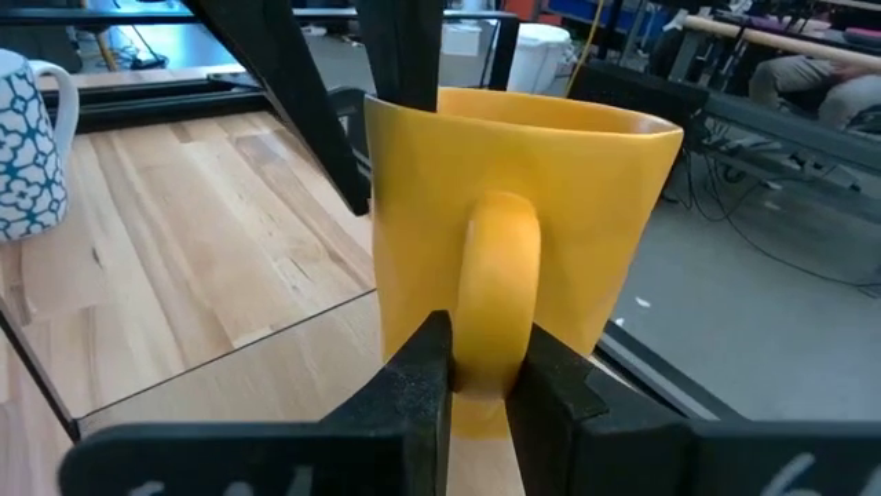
If only the right half of the picture were kept, would the patterned mug at (35, 145) be cropped out?
A. no
B. yes
-> B
If the handle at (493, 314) were nudged slightly rightward in the image, would it get farther sideways from the patterned mug at (35, 145)?
A. yes
B. no
-> A
Discarding the one that sits higher in the picture, which of the glossy yellow-orange mug at (518, 177) or the handle is kept?
A. the handle
B. the glossy yellow-orange mug
-> A
Should the photographer's focus distance for the patterned mug at (35, 145) be set nearer or farther compared with that for the glossy yellow-orange mug at (518, 177)?
A. farther
B. nearer
-> A
Suppose a leash fixed at the camera lets a toy go as far as the handle at most. Could the toy get to the patterned mug at (35, 145)?
A. yes
B. no
-> B
